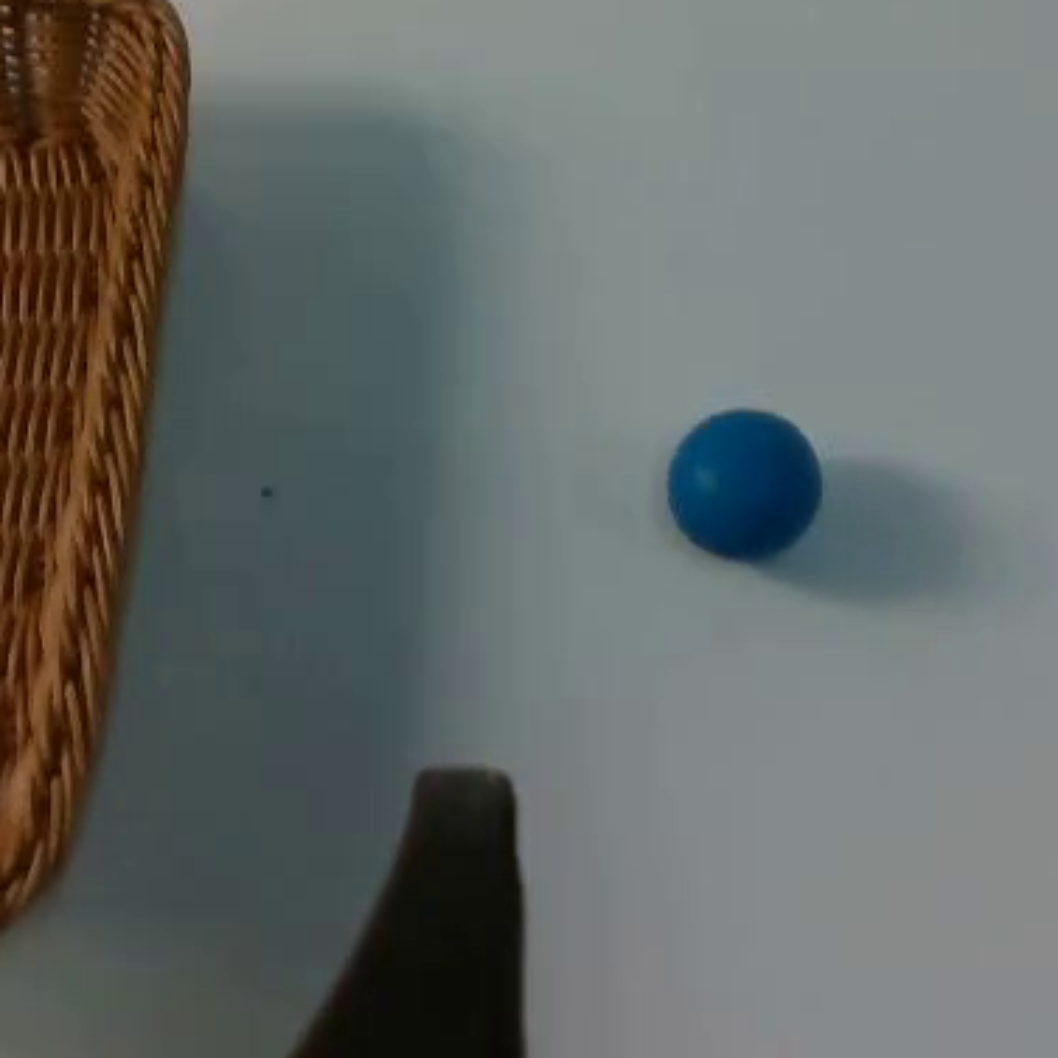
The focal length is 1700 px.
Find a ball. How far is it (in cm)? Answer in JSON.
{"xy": [747, 481], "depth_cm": 47.7}
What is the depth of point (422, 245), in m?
0.56
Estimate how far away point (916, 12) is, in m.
0.59
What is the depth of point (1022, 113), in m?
0.57
